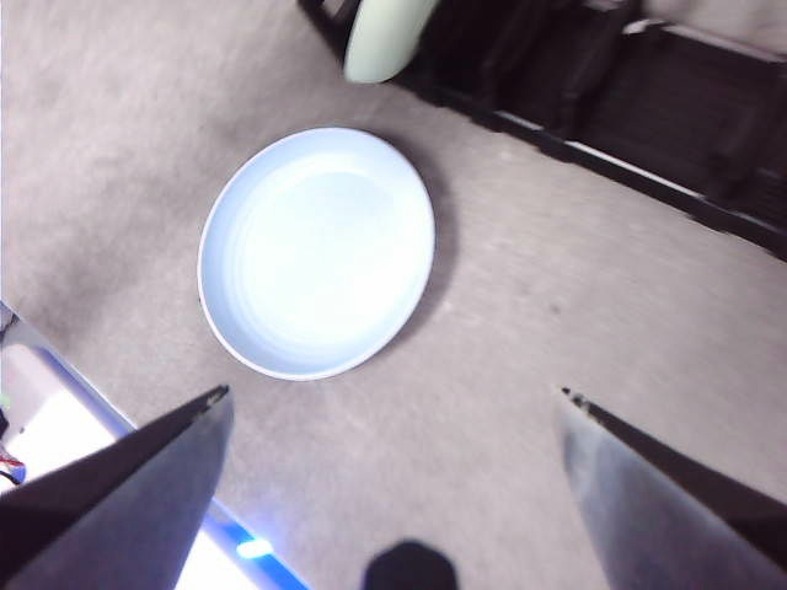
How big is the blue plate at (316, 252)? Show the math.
Actual size ≈ 19.7 cm
Edge pixels: (257, 370), (374, 137)
Apparent size = √((374 - 257)² + (370 - 137)²) = 261 px
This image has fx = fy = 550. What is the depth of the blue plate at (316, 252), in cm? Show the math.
Depth = focal length × actual size / apparent size = 550 × 19.7 / 261 = 41.5 cm
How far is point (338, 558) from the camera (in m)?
0.08
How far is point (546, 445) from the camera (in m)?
0.36
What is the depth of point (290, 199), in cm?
45.9
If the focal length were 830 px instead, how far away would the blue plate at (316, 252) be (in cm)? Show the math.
Depth = focal length × actual size / apparent size = 830 × 19.7 / 261 = 62.6 cm
